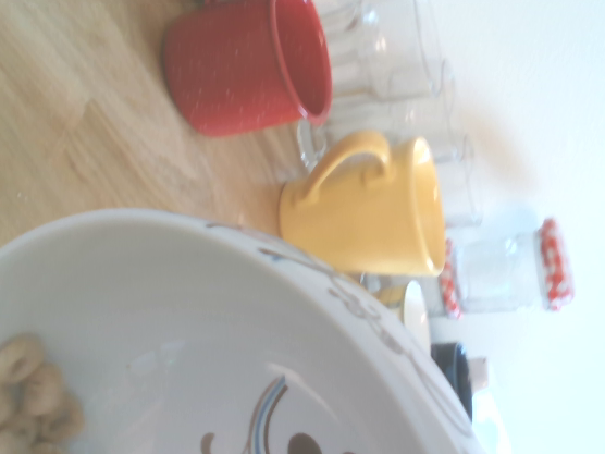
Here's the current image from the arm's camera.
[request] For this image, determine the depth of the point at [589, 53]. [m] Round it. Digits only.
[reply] 0.56
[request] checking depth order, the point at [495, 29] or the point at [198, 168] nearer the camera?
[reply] point at [198, 168]
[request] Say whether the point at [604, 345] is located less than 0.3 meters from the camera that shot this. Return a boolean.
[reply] false
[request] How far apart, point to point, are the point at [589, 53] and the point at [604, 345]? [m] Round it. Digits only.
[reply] 0.41
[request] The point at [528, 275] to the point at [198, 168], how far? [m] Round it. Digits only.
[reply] 0.46
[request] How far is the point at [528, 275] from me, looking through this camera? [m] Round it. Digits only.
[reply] 0.73
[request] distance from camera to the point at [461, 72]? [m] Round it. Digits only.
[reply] 0.59
